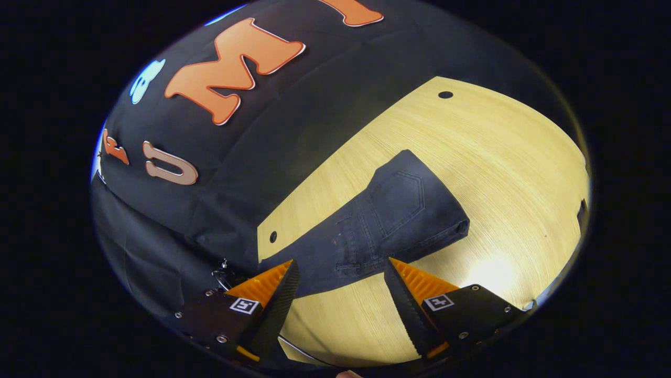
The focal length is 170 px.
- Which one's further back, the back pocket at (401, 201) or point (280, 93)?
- Point (280, 93) lies farther out.
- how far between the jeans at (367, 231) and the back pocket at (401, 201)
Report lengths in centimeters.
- About 9.5 centimeters apart.
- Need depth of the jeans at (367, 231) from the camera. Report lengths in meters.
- I'd say 0.318 meters.
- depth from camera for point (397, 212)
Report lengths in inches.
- It's 11.1 inches away.
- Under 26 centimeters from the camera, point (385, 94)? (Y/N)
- N.
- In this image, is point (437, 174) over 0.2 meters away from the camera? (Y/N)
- Y.
